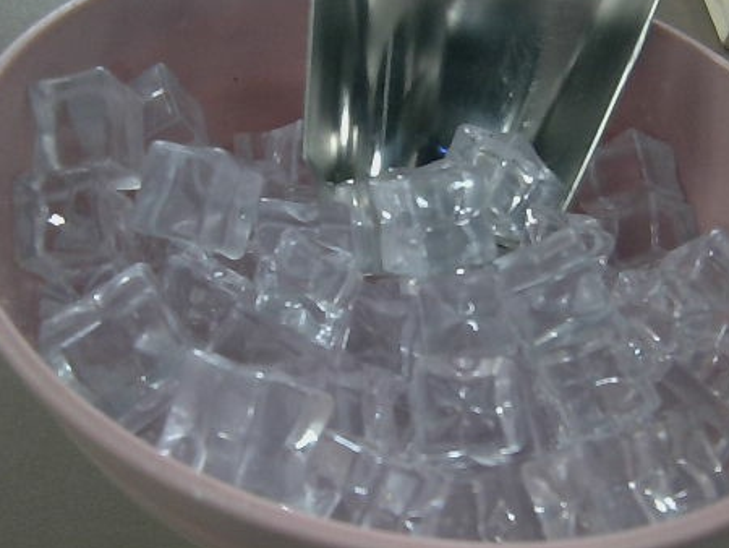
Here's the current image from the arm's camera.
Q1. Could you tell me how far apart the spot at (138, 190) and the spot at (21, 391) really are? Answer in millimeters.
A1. 88

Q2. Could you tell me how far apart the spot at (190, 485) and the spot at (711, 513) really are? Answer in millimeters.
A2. 86

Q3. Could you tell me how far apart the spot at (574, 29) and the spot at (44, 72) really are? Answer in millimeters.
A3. 145

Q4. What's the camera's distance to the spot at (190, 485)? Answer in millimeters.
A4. 121

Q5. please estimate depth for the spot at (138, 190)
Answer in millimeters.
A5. 194

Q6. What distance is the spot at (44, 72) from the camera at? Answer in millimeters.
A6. 184

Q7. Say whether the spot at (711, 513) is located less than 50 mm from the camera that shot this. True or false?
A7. False.

